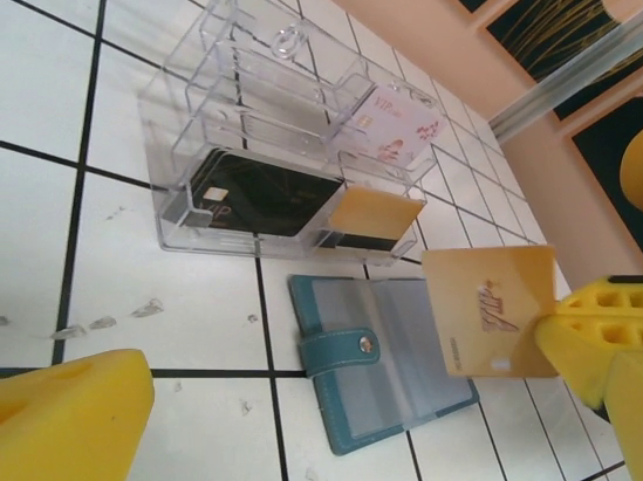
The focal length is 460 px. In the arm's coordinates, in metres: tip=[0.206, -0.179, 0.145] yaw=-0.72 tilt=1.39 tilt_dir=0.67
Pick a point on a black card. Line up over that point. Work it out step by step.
Black card: at (252, 196)
Going straight down, the gripper lands: below the image
Offset right in the image ≈ 0.007 m
Offset up in the image ≈ 0.146 m
Image right, in the arm's axes = (cos(yaw), sin(yaw)) = (cos(-0.72), sin(-0.72)) = (0.752, -0.659)
Image up, in the arm's axes = (-sin(yaw), cos(yaw)) = (0.659, 0.752)
Move = offset right * image right + offset up * image up = 0.007 * (0.752, -0.659) + 0.146 * (0.659, 0.752) = (0.101, 0.105) m
Target = tip + move = (0.206, -0.179) + (0.101, 0.105) = (0.307, -0.074) m
Length of the move = sqrt(0.101^2 + 0.105^2) = 0.146 m
Lined up before the move (within 0.02 m)? 0.146 >= 0.02, so no
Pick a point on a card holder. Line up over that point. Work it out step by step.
Card holder: at (381, 371)
Going straight down, the gripper lands: below the image
Offset right in the image ≈ 0.133 m
Offset up in the image ≈ 0.102 m
Image right, in the arm's axes = (cos(yaw), sin(yaw)) = (cos(-0.72), sin(-0.72)) = (0.752, -0.659)
Image up, in the arm's axes = (-sin(yaw), cos(yaw)) = (0.659, 0.752)
Move = offset right * image right + offset up * image up = 0.133 * (0.752, -0.659) + 0.102 * (0.659, 0.752) = (0.167, -0.011) m
Target = tip + move = (0.206, -0.179) + (0.167, -0.011) = (0.373, -0.190) m
Length of the move = sqrt(0.167^2 + (-0.011)^2) = 0.167 m
Lined up before the move (within 0.02 m)? 0.167 >= 0.02, so no
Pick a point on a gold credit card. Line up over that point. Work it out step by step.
Gold credit card: at (486, 313)
Going straight down, the gripper lands: below the image
Offset right in the image ≈ 0.100 m
Offset up in the image ≈ 0.081 m
Image right, in the arm's axes = (cos(yaw), sin(yaw)) = (cos(-0.72), sin(-0.72)) = (0.752, -0.659)
Image up, in the arm's axes = (-sin(yaw), cos(yaw)) = (0.659, 0.752)
Move = offset right * image right + offset up * image up = 0.100 * (0.752, -0.659) + 0.081 * (0.659, 0.752) = (0.129, -0.005) m
Target = tip + move = (0.206, -0.179) + (0.129, -0.005) = (0.335, -0.184) m
Length of the move = sqrt(0.129^2 + (-0.005)^2) = 0.129 m
Lined up before the move (within 0.02 m)? 0.129 >= 0.02, so no
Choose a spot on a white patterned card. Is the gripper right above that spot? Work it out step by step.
White patterned card: at (392, 125)
Going straight down, the gripper lands: below the image
Offset right in the image ≈ 0.071 m
Offset up in the image ≈ 0.238 m
Image right, in the arm's axes = (cos(yaw), sin(yaw)) = (cos(-0.72), sin(-0.72)) = (0.752, -0.659)
Image up, in the arm's axes = (-sin(yaw), cos(yaw)) = (0.659, 0.752)
Move = offset right * image right + offset up * image up = 0.071 * (0.752, -0.659) + 0.238 * (0.659, 0.752) = (0.210, 0.132) m
Target = tip + move = (0.206, -0.179) + (0.210, 0.132) = (0.416, -0.047) m
Length of the move = sqrt(0.210^2 + 0.132^2) = 0.248 m
Lined up (within 0.02 m)? 0.248 >= 0.02, so no
